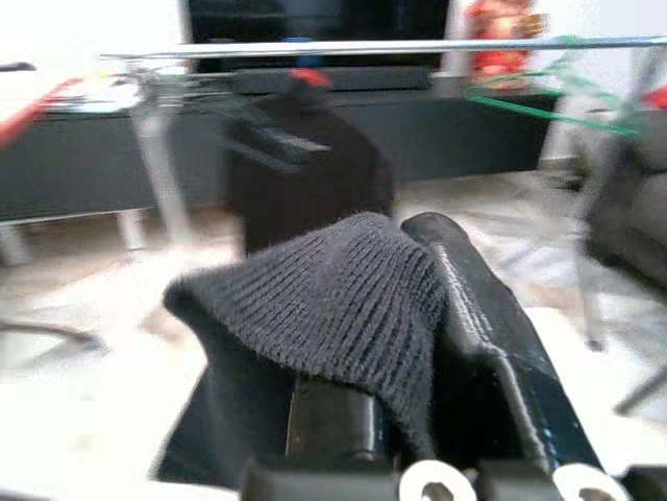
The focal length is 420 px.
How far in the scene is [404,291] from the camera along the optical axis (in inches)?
2.48

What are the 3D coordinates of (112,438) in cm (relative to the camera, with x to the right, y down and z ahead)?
(-48.9, 43.0, 91.8)

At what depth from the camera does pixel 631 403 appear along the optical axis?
1.04 metres

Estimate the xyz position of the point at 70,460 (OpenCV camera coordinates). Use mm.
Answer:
(-556, 458, 880)

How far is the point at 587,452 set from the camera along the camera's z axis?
0.06 meters

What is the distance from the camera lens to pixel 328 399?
0.07m

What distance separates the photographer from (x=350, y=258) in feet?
0.21

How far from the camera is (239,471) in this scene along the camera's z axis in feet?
0.34

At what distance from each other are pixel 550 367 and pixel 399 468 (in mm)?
32

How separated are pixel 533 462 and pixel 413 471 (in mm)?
18

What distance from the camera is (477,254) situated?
8.0cm

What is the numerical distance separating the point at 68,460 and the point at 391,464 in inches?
42.66

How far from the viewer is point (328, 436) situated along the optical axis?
0.07 metres

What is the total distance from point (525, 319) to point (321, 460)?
41 mm

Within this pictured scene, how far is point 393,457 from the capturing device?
6.8 cm

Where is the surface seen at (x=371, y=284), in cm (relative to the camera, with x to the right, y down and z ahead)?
(0.6, 0.6, 6.2)

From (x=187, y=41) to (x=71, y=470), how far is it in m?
1.31
